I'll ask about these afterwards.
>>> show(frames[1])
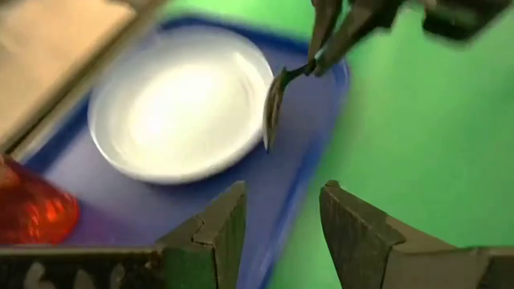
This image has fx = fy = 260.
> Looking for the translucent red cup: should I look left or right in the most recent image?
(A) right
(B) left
(B) left
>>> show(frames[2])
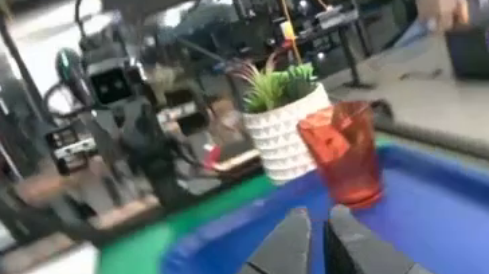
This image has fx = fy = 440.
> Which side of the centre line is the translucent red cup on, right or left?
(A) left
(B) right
(B) right
